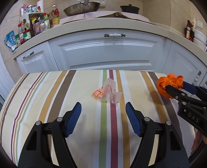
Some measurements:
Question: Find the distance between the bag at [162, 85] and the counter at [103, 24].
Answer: Approximately 38.2 cm.

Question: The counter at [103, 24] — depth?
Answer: Looks like 32.8 cm.

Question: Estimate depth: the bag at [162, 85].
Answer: Its depth is about 12.4 cm.

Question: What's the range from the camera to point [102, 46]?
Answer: 42.8 cm or so.

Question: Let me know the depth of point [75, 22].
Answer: 29.6 cm or so.

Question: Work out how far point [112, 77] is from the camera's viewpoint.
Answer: About 23.7 cm.

